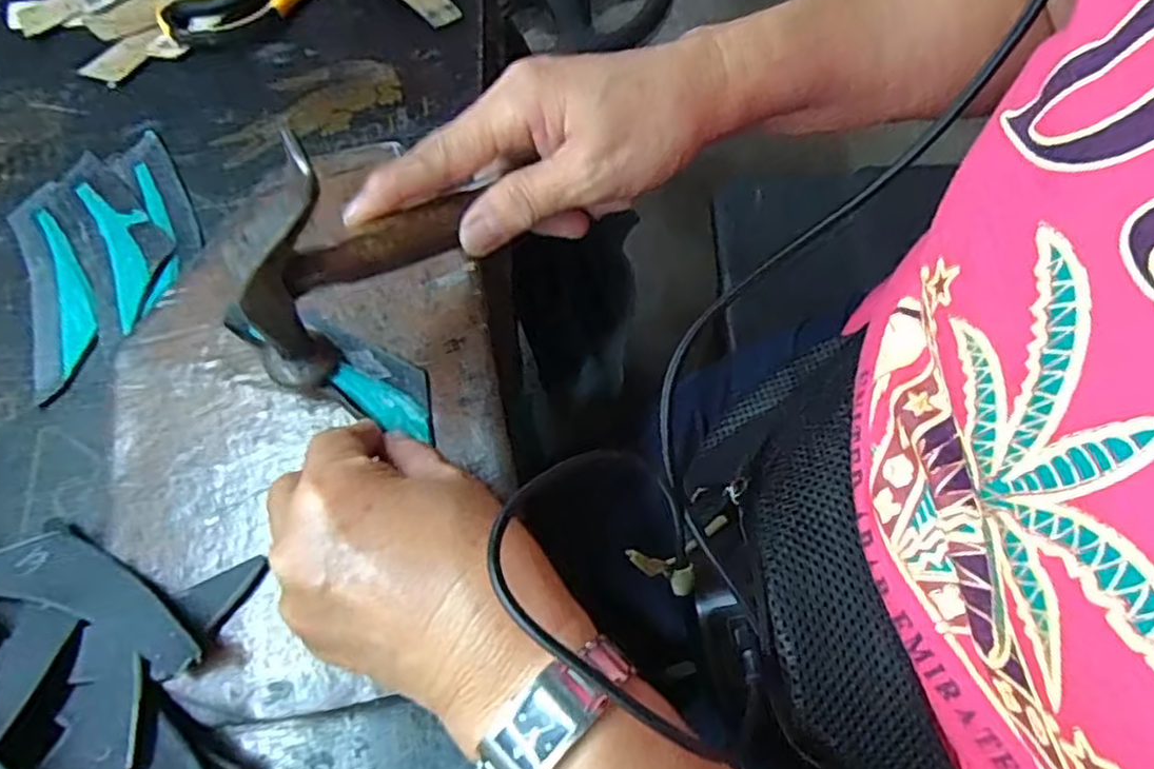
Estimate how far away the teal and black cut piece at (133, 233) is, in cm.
39.5
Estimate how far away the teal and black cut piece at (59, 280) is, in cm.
38.0
